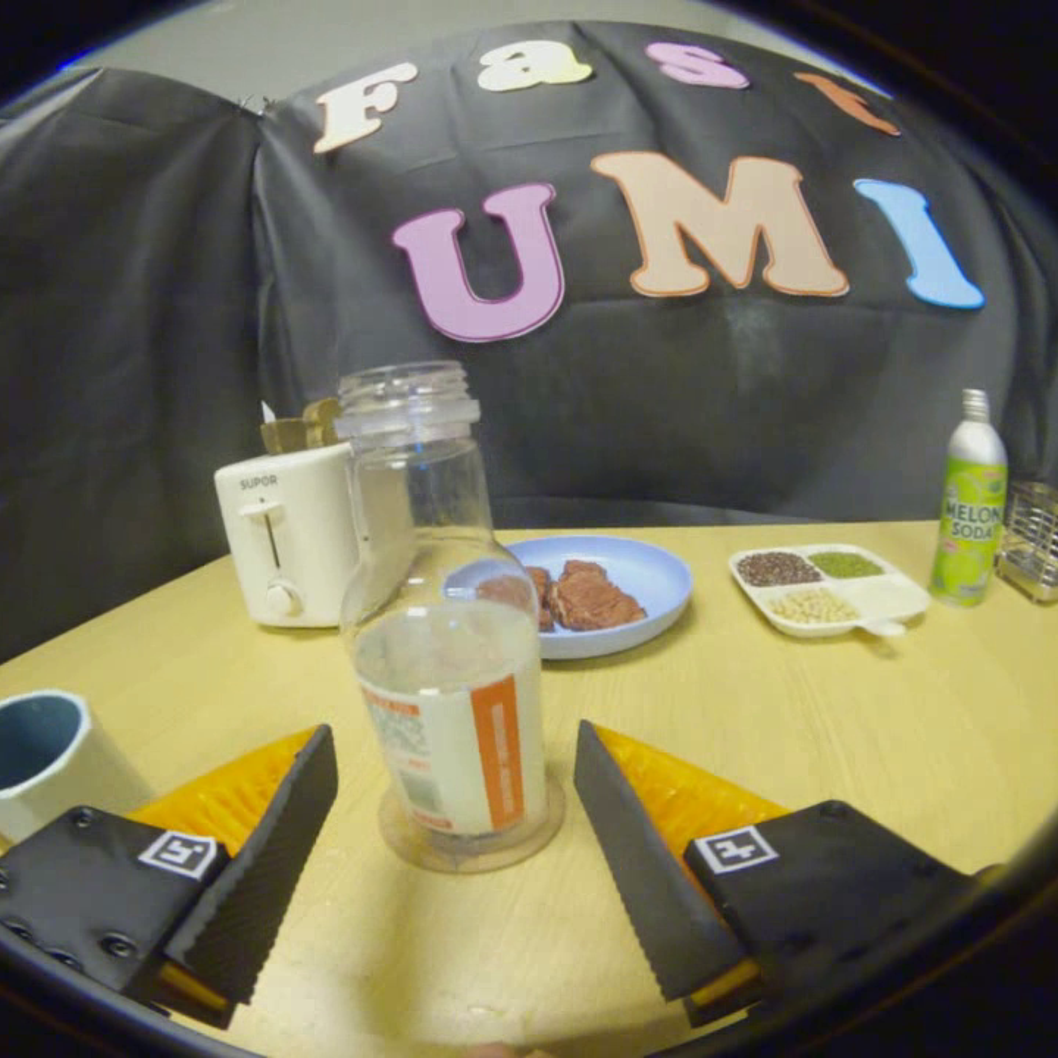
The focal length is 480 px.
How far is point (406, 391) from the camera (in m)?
0.115
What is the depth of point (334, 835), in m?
0.181
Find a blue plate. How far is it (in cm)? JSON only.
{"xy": [648, 570], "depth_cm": 38.2}
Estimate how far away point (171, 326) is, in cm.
71.0
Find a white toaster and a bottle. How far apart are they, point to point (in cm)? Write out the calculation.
White toaster: pixel (282, 494), depth ≈ 37.2 cm
Bottle: pixel (438, 629), depth ≈ 12.3 cm
Difference across the image ≈ 16.0 cm
Depth difference = 37.2 - 12.3 = 24.9 cm
Straight-line distance = √(difference across the image² + depth difference²) = √(16.0² + 24.9²) = 29.6 cm
